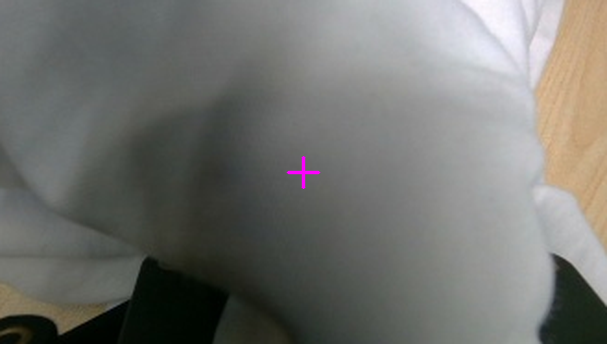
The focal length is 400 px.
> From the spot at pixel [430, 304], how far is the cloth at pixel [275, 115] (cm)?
3.6 cm.
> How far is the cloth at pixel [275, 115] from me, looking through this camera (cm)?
6.1 cm.
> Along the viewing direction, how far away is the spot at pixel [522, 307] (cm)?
6.1 cm.
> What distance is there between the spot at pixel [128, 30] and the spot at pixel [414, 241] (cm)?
5.5 cm.
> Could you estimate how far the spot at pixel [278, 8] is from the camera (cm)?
6.2 cm.
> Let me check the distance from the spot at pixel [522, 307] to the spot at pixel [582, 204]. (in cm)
10.4 cm.
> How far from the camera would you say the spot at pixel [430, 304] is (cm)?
5.8 cm.
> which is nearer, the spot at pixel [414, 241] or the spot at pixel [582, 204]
The spot at pixel [414, 241].
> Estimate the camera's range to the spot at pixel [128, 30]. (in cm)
6.4 cm.
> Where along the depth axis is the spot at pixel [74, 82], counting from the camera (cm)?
6.7 cm.
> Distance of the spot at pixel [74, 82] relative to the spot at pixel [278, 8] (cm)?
3.7 cm.
